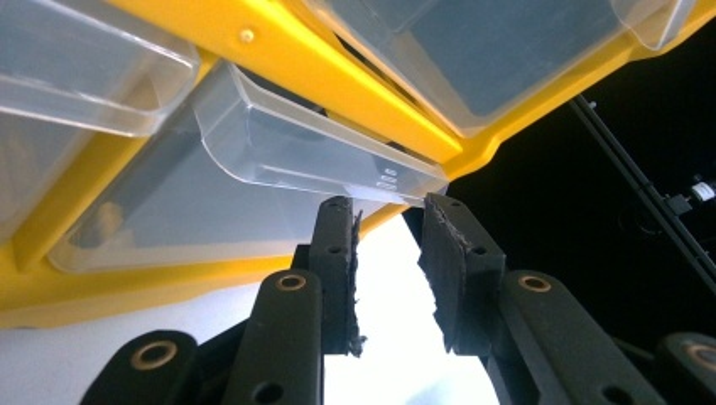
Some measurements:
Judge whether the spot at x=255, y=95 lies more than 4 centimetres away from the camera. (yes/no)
yes
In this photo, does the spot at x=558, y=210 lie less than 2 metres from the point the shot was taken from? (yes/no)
yes
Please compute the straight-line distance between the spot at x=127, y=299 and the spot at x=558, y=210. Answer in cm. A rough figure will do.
97
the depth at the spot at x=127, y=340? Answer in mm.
129
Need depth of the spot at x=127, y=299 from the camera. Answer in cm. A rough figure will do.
12
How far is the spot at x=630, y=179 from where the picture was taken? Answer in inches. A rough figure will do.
34
